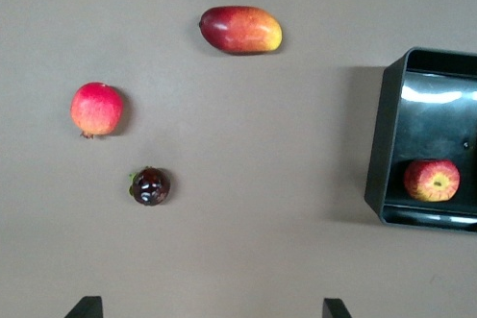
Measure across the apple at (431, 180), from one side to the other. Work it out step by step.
Actual size ≈ 6.0 cm
Edge pixels: (431, 160), (431, 201)
Apparent size = 201 - 160 = 41 px
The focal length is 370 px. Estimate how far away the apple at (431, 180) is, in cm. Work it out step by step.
Distance = focal length * actual size / apparent size = 370 * 6.0 / 41 = 54.1 cm
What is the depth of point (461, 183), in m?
0.610
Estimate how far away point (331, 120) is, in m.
0.601
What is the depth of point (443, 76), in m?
0.584
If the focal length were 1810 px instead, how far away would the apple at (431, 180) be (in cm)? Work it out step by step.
Distance = focal length * actual size / apparent size = 1810 * 6.0 / 41 = 264.9 cm
